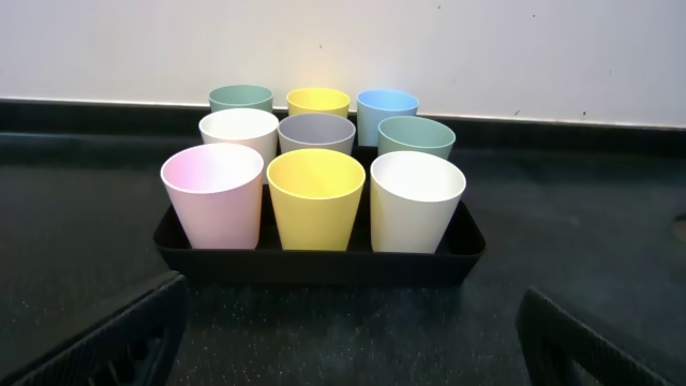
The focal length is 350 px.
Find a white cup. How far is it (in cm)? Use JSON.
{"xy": [417, 201], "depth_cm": 23.6}
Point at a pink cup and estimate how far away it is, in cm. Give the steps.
Location: (212, 195)
Endpoints: (167, 194), (261, 196)
Span in the image = √((261 − 167)² + (196 − 194)²) = 94 px
Real span ≈ 6.8 cm
Depth = focal length × real span ÷ span in the image = 350 × 6.8 ÷ 94 = 25.3 cm
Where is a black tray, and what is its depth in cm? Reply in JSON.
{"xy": [323, 264], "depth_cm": 26.3}
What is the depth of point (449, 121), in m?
0.472
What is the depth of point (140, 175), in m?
0.414
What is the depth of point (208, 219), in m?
0.255
